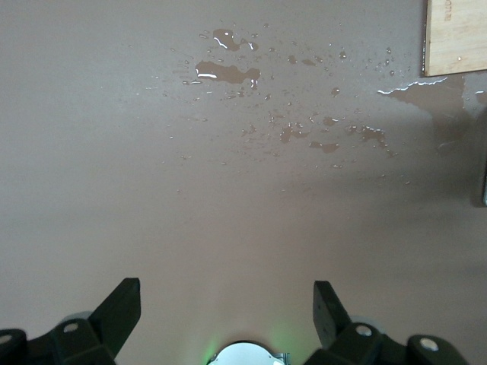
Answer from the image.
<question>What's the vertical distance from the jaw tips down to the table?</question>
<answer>430 millimeters.</answer>
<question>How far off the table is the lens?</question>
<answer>571 millimeters.</answer>
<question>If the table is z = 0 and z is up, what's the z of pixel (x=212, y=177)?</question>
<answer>0 millimeters.</answer>
